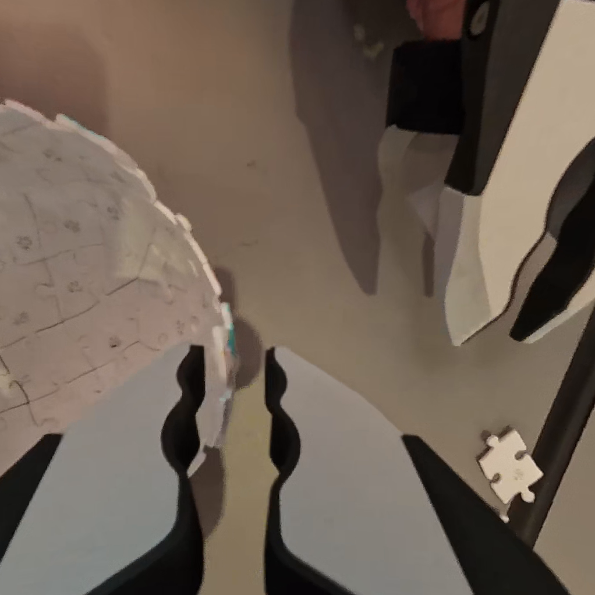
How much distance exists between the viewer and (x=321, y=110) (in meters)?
0.22

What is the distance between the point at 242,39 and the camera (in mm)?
209

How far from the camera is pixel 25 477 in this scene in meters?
0.07

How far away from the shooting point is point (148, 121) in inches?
7.80

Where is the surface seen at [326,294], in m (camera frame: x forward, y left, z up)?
(0.218, -0.012, -0.001)

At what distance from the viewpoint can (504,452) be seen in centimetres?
23.9

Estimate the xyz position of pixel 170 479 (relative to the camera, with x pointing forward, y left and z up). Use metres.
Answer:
(0.076, 0.022, -0.032)

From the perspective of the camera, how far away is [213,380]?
0.13m

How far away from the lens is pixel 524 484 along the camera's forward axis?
241mm

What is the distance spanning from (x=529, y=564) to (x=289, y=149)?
0.18m

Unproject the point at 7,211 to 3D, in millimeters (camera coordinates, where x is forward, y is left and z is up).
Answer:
(122, 77, 22)

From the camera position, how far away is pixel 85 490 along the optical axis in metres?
0.07

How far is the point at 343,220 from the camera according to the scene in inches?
8.66
